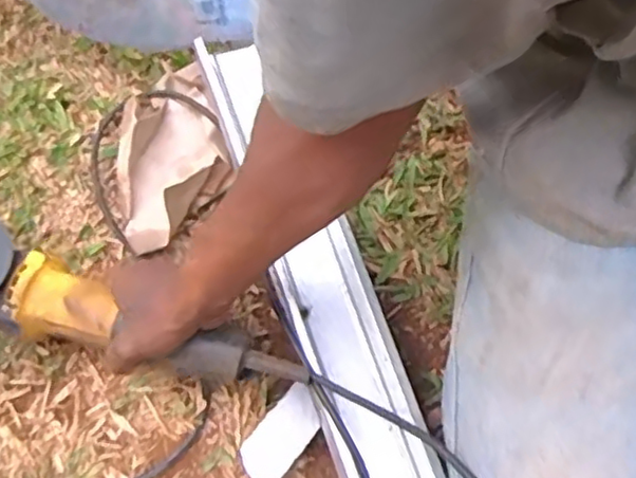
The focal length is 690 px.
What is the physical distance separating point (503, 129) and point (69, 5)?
22.90 inches

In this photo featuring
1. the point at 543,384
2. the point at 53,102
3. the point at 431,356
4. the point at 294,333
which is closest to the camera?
the point at 543,384

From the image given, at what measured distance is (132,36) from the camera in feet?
2.458

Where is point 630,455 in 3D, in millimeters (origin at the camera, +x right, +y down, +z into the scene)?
(187, 130, 418)

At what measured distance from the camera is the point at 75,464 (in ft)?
1.903

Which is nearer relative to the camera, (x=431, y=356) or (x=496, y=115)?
(x=496, y=115)

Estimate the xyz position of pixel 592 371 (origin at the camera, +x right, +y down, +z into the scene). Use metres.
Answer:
(0.157, 0.076, 0.400)

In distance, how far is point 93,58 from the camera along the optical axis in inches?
30.42

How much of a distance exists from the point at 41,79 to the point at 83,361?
1.086 ft

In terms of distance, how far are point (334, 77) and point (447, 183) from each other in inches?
16.82

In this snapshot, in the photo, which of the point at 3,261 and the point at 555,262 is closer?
the point at 555,262

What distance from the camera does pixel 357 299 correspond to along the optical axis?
23.56 inches

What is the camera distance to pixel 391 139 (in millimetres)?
412

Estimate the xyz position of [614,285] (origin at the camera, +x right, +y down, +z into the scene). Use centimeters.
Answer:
(17.3, 2.7, 40.7)

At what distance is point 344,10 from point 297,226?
0.678 ft

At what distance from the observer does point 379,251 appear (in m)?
0.657

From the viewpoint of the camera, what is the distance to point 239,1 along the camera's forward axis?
638mm

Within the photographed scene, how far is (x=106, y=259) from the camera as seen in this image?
0.666 m

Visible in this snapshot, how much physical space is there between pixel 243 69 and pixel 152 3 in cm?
19.8

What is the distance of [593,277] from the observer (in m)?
0.413

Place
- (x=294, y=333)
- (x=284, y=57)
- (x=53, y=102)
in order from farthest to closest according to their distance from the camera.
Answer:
(x=53, y=102) → (x=294, y=333) → (x=284, y=57)

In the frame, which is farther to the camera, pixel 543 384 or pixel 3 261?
pixel 3 261

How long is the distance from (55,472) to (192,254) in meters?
0.252
